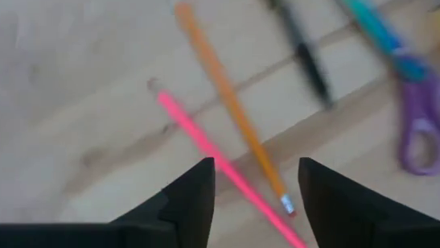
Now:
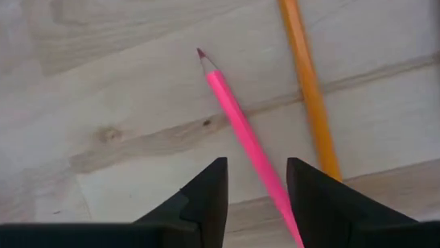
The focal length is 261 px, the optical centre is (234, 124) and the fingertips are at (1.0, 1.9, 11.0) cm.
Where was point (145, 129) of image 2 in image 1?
[120, 144]
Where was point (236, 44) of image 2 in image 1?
[173, 72]
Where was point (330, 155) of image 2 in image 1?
[248, 129]
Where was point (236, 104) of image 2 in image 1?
[182, 111]
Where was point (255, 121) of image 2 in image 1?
[196, 121]
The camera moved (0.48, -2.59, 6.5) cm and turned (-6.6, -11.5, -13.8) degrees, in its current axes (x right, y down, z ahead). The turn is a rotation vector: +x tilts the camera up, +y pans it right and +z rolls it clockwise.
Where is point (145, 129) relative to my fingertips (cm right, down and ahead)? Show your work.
Match in image 1: (120, 144)
Lens distortion: small
Corrected for the turn = (120, 144) rotated by (6.6, 11.5, 13.8) degrees = (180, 94)
Shift in x = 180 - 145 = 35 px
Pixels from centre = 180 - 234 = -54 px
Depth = (focal length × move right - pixels from centre × move ahead) / shift = (261 × 0.48 - (-54) × 6.5) / 35 = (125.28 - (-351)) / 35 = 476.28 / 35 = 13.6 cm
Right of the camera = (x - centre x) × depth / focal length = (145 - 234) × 13.6 / 261 = -4.6 cm
Down from the camera = (y - centre y) × depth / focal length = (129 - 124) × 13.6 / 261 = 0.3 cm
Offset = (right, down, depth) - fingertips = (-4.6, 0.3, 13.6) - (1.0, 1.9, 11.0) = (-5.6, -1.6, 2.6) cm
Between the fingers? no
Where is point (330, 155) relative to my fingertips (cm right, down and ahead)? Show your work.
Match in image 1: (248, 129)
Lens distortion: small
Corrected for the turn = (248, 129) rotated by (6.6, 11.5, 13.8) degrees = (304, 109)
Shift in y = 109 - 155 = -46 px
Pixels from centre = 109 - 124 = -15 px
Depth = (focal length × move down - pixels from centre × move ahead) / shift = (261 × (-2.59) - (-15) × 6.5) / (-46) = (-675.99 - (-97.5)) / (-46) = -578.49 / (-46) = 12.6 cm
Right of the camera = (x - centre x) × depth / focal length = (330 - 234) × 12.6 / 261 = 4.6 cm
Down from the camera = (y - centre y) × depth / focal length = (155 - 124) × 12.6 / 261 = 1.5 cm
Offset = (right, down, depth) - fingertips = (4.6, 1.5, 12.6) - (1.0, 1.9, 11.0) = (3.6, -0.4, 1.6) cm
Between the fingers? no
